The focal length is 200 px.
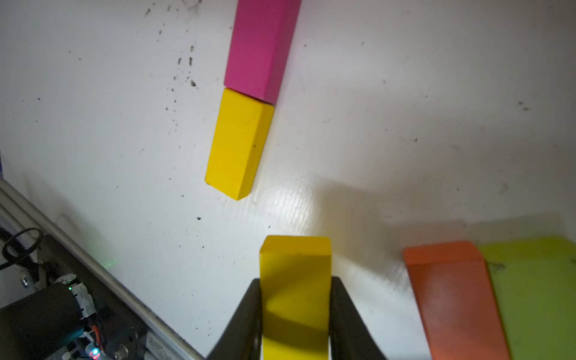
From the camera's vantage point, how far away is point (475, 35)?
0.082 m

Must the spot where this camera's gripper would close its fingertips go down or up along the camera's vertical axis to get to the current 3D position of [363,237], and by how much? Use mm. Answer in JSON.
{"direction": "up", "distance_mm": 19}

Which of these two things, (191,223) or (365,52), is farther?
(191,223)

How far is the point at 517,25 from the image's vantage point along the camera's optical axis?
0.253ft

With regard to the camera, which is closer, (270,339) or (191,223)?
(270,339)

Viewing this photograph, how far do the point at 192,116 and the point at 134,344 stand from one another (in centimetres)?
23.0

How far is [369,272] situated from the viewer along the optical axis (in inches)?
4.54

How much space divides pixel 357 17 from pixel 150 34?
0.476 feet

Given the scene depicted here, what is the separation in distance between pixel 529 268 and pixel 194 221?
18.7 centimetres

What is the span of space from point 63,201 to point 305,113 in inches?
11.81

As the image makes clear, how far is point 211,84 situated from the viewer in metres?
0.133

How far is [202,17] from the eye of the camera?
0.419 ft

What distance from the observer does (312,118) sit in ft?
0.371

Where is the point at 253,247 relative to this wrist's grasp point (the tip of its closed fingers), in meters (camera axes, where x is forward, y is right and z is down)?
(0.046, -0.028, -0.005)

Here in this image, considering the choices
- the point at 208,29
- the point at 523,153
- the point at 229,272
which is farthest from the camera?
the point at 229,272

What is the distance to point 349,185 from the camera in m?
0.111

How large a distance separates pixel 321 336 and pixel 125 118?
0.678ft

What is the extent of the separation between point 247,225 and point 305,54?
0.106m

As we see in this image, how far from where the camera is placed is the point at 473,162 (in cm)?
8.8

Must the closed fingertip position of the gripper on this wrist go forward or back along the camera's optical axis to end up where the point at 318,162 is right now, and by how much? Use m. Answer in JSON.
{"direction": "forward", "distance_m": 0.021}

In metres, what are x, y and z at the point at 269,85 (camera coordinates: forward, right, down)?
(0.109, -0.013, -0.046)

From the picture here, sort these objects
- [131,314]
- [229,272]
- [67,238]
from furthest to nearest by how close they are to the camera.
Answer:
1. [67,238]
2. [131,314]
3. [229,272]

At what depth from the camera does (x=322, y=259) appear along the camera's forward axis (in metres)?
0.081

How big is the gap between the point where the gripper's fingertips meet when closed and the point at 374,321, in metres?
0.060

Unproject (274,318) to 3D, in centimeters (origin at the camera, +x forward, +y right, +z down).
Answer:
(8.6, -0.8, 5.7)

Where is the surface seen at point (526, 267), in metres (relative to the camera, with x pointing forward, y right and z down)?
(0.080, 0.093, 0.034)

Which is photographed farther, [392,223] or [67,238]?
[67,238]
